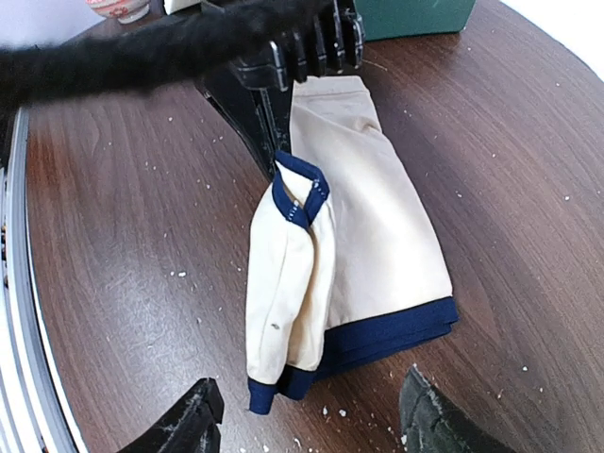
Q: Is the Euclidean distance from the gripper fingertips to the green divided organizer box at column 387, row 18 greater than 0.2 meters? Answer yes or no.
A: Yes.
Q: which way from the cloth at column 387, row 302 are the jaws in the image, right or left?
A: Left.
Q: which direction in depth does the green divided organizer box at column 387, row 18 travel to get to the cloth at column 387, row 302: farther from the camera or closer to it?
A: Closer.
